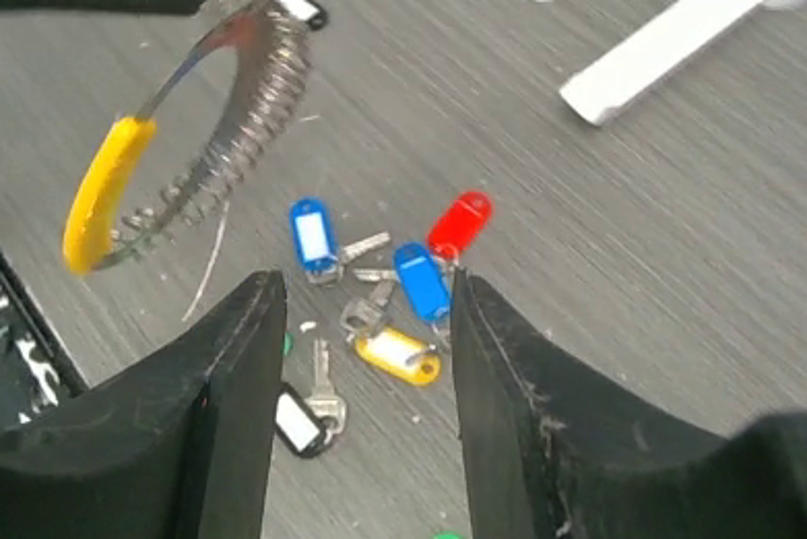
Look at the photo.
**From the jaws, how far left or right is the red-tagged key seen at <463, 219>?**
0.052 metres to the right

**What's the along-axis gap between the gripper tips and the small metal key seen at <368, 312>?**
0.156 metres

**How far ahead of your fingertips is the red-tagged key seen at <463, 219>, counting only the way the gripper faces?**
0.209 metres

